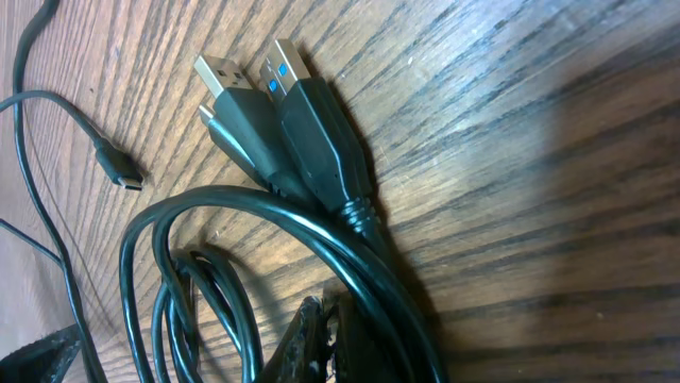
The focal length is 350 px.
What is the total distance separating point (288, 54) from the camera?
0.268 feet

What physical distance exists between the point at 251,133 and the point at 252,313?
0.063 metres

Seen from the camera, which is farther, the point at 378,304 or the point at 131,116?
the point at 131,116

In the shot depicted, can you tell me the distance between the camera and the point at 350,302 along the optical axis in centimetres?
8.7

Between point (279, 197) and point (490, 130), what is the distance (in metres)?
0.051

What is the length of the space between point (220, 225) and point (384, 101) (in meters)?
0.080

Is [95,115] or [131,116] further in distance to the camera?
[95,115]

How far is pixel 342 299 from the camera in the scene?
0.292 feet

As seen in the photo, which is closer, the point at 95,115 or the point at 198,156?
the point at 198,156

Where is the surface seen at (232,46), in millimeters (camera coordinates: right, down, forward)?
(-31, -42, 101)

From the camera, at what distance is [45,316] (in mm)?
401

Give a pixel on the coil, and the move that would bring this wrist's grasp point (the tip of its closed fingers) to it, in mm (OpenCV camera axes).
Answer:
(320, 228), offset (-4, -26, -14)

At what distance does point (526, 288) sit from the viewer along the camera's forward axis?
67mm

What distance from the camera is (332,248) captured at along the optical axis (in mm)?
81

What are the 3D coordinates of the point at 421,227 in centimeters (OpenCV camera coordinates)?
(1.9, 0.8, 7.8)

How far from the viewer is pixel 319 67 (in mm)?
84

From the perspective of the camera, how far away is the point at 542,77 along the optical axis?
57 mm

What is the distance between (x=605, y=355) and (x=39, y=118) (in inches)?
12.22
